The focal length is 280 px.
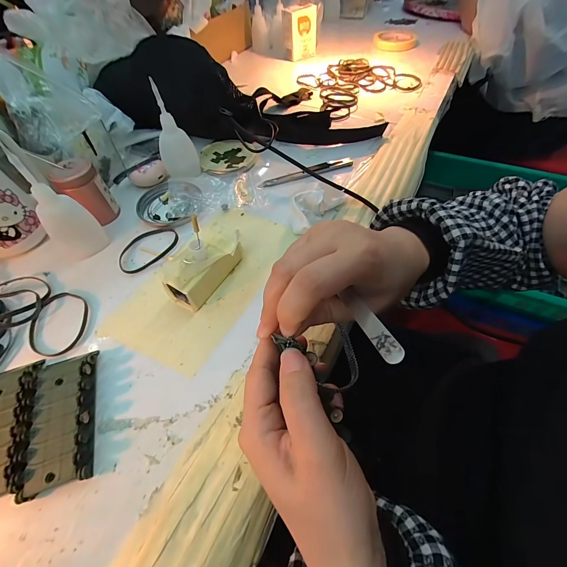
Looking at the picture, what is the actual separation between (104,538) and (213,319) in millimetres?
160

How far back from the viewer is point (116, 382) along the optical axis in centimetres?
23.9

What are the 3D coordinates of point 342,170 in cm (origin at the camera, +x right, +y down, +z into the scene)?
(8.4, -15.9, 39.4)

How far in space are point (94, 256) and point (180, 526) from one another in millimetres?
273

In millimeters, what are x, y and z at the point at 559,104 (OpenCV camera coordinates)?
(740, -479, 735)

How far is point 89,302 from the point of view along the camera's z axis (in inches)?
11.21

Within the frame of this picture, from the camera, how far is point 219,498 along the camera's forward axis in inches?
7.38

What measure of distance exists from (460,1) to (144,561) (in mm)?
1247

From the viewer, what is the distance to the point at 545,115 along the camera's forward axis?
760 millimetres

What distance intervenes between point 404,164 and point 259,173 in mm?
203

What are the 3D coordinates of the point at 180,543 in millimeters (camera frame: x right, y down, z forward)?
(-61, 156, 173)

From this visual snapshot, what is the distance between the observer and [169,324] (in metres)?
0.266

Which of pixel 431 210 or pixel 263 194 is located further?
pixel 263 194

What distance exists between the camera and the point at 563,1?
0.601m

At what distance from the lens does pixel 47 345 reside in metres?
0.259

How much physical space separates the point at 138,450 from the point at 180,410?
3.7 cm

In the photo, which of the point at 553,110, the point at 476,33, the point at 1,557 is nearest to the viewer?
the point at 1,557

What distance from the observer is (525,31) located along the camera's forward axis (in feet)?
2.063

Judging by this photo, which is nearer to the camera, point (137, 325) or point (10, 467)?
point (10, 467)

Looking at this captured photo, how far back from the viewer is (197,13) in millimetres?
539

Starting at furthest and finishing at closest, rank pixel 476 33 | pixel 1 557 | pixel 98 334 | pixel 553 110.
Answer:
1. pixel 553 110
2. pixel 476 33
3. pixel 98 334
4. pixel 1 557

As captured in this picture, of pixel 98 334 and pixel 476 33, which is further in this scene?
pixel 476 33

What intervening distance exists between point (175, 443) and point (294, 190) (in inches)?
12.08
